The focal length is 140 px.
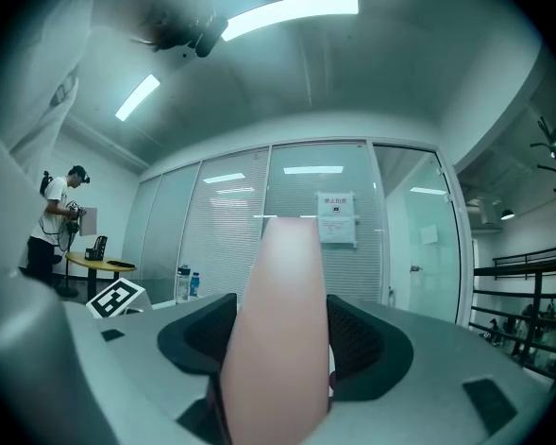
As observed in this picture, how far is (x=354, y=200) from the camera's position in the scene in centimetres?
120.5

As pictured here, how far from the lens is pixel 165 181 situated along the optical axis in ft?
7.00

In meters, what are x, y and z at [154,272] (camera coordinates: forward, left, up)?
(1.654, 1.840, -0.732)

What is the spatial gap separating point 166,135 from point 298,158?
3.29m

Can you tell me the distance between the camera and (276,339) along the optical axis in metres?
0.07

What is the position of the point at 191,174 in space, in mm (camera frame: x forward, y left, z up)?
(1938, 1330, 744)

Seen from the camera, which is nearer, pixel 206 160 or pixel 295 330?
pixel 295 330

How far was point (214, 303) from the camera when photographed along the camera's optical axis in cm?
7.0

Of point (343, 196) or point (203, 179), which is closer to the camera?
point (343, 196)

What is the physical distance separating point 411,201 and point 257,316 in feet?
8.32

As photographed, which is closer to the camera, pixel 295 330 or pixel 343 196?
pixel 295 330

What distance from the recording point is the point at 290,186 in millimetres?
1410

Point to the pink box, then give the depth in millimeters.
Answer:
(280,296), 92 millimeters

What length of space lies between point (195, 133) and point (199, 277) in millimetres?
2500

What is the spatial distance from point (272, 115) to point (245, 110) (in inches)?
22.26

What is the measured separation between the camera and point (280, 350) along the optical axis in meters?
0.06

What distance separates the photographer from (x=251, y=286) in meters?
0.10

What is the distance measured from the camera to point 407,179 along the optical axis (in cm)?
123.4
